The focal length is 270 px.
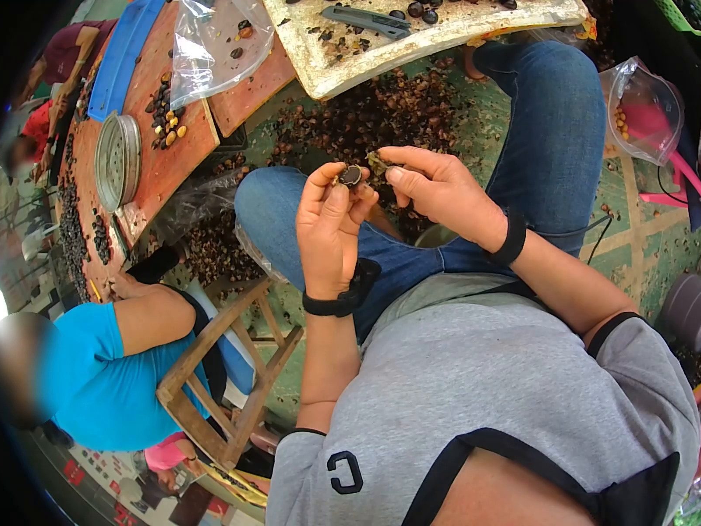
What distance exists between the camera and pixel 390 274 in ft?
1.33

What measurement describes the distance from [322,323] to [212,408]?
1.446 feet

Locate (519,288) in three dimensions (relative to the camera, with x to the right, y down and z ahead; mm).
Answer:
(206, 32, 284)

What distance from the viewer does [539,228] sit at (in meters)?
0.27

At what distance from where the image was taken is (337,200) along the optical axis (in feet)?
0.85

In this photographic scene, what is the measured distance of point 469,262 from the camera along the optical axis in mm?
342

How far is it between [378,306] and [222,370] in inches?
21.76

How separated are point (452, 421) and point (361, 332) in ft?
0.89

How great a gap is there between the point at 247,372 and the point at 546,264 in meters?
0.67

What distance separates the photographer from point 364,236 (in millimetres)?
429

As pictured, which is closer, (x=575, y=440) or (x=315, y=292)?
(x=575, y=440)

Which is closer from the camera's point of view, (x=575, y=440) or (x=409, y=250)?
(x=575, y=440)

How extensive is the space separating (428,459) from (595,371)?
148mm

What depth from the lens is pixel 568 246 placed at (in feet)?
0.87

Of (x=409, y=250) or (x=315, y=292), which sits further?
(x=409, y=250)

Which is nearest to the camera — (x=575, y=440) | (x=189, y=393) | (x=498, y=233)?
(x=575, y=440)

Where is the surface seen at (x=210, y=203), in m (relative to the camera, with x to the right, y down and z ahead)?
(-0.472, -0.194, 0.794)

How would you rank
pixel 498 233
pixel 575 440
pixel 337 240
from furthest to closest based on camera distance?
pixel 337 240 > pixel 498 233 > pixel 575 440

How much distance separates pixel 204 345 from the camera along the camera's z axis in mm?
540

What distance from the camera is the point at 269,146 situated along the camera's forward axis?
0.78 meters

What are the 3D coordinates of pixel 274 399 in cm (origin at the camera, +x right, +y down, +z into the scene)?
(-45.4, 75.4, 134.1)

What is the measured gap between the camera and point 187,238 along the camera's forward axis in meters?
1.02

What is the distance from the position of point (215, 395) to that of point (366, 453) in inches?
24.59
